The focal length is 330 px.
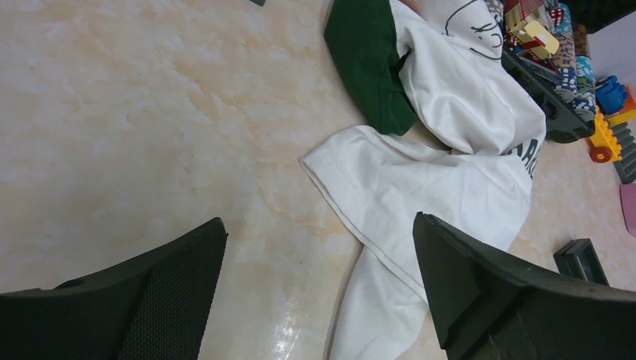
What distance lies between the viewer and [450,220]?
0.872 feet

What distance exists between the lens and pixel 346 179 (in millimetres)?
275

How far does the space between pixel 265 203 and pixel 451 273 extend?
0.505 feet

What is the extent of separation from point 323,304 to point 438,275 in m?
0.138

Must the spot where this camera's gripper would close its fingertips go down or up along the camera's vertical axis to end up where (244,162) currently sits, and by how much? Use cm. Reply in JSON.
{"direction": "up", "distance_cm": 3.2}

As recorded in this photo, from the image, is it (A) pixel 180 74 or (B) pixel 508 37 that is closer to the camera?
(A) pixel 180 74

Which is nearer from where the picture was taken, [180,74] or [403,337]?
[180,74]

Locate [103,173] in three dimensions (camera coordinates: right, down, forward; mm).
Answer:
(-130, -4, 190)

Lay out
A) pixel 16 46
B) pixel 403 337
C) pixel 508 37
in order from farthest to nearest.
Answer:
1. pixel 508 37
2. pixel 403 337
3. pixel 16 46

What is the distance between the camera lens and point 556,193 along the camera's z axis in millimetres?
464

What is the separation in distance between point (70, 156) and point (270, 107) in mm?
135

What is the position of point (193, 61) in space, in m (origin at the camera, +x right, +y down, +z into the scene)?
(-0.095, -0.087, 0.236)

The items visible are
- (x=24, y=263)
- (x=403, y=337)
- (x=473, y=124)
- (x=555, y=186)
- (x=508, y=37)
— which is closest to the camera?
(x=24, y=263)

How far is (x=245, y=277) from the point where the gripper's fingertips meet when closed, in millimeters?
96

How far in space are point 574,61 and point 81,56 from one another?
22.16 inches

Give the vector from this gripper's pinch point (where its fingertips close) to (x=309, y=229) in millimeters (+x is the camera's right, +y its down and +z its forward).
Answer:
(-11, 18, 100)

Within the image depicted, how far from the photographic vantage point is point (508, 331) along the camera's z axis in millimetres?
75

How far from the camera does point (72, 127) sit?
7.38 inches

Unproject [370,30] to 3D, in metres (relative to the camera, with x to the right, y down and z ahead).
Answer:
(0.041, -0.128, 0.276)

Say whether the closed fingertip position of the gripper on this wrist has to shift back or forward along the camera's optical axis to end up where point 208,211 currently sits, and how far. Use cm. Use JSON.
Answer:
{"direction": "forward", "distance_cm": 6.5}

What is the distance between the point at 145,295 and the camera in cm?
7.9

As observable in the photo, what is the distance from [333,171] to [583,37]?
0.520m

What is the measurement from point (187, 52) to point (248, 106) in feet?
0.186

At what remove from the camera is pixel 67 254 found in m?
0.172

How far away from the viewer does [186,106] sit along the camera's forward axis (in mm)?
225

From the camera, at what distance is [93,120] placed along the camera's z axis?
19.4cm

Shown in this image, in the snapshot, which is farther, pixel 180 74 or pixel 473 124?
pixel 473 124
